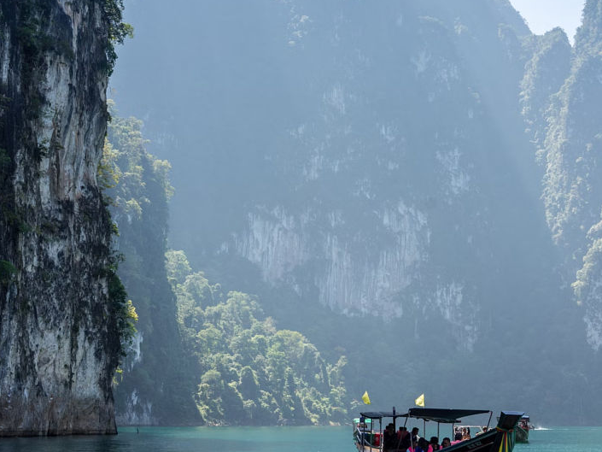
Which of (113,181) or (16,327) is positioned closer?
(16,327)

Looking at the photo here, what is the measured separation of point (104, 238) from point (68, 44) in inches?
508

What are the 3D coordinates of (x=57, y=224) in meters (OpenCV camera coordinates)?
(-14.19, -0.12, 45.85)

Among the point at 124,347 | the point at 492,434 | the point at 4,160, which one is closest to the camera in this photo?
the point at 492,434

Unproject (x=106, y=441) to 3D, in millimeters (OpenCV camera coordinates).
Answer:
(-10761, 11961, 43620)

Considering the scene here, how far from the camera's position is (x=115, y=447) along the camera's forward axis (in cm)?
3886

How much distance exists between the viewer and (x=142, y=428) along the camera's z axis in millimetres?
77609

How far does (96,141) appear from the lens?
2085 inches

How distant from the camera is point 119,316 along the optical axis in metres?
53.4

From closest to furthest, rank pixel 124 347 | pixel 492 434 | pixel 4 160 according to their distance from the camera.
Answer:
pixel 492 434 → pixel 4 160 → pixel 124 347

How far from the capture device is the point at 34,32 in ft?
141

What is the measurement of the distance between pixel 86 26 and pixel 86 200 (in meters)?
11.5

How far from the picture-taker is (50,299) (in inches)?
1765

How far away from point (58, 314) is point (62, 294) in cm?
127

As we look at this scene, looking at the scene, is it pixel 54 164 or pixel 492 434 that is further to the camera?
pixel 54 164

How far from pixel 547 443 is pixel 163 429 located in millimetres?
38347

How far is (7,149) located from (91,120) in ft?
38.1

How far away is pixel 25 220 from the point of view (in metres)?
41.9

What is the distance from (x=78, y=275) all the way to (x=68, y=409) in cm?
805

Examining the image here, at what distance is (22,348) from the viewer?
41331 mm

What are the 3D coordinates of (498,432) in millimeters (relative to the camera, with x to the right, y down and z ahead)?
(5488, 5740, 20924)

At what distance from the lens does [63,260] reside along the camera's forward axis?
4649 centimetres

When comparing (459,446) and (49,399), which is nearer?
(459,446)
